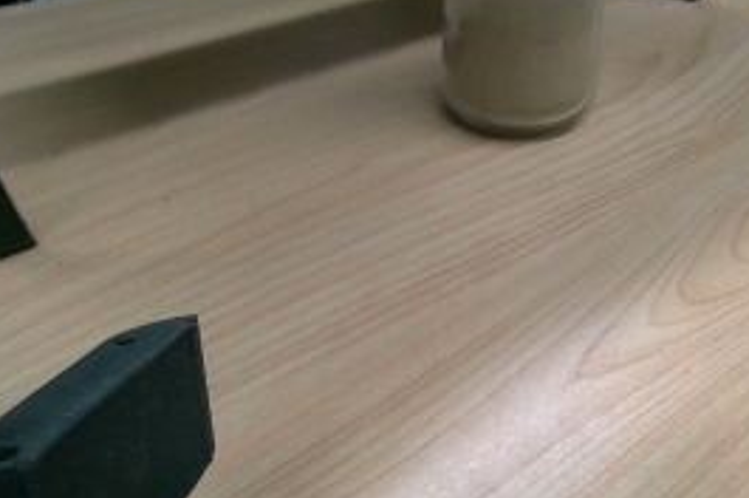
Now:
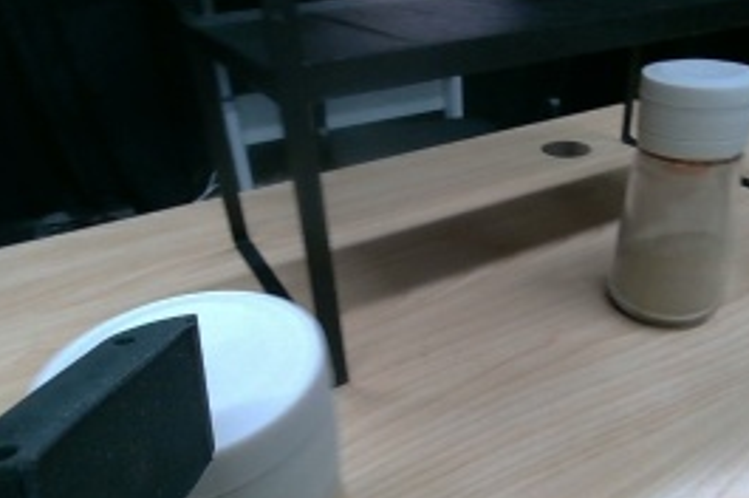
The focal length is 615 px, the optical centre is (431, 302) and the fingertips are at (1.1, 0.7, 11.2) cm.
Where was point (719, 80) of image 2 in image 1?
out of view
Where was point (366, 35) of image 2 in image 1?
out of view
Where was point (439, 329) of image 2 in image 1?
[196, 165]
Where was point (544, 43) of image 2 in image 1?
out of view
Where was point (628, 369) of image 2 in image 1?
[465, 193]
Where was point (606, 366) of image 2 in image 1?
[433, 192]
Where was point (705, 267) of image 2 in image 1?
[567, 47]
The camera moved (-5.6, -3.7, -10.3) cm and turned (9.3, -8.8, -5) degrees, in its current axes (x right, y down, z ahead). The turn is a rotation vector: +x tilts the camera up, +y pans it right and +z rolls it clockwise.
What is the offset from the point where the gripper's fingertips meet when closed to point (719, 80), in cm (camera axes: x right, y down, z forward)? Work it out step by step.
In image 1: out of view, so can't triangulate
Depth ≈ 28.7 cm
Right of the camera ≈ 13.6 cm
Down from the camera ≈ -10.4 cm
From the fingertips = (right, down, depth) - fingertips = (13.6, -10.4, 28.7) - (1.1, 0.7, 11.2) = (12.5, -11.1, 17.5) cm
Between the fingers? no
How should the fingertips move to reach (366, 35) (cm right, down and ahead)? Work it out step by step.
In image 1: out of view, so can't triangulate
Depth ≈ 28.1 cm
Right of the camera = (x - centre x) · depth / focal length = (366 - 431) · 28.1 / 615 = -3.0 cm
Down from the camera = (y - centre y) · depth / focal length = (35 - 302) · 28.1 / 615 = -12.2 cm
From the fingertips = (right, down, depth) - fingertips = (-3.0, -12.2, 28.1) - (1.1, 0.7, 11.2) = (-4.1, -12.9, 16.9) cm
Between the fingers? no
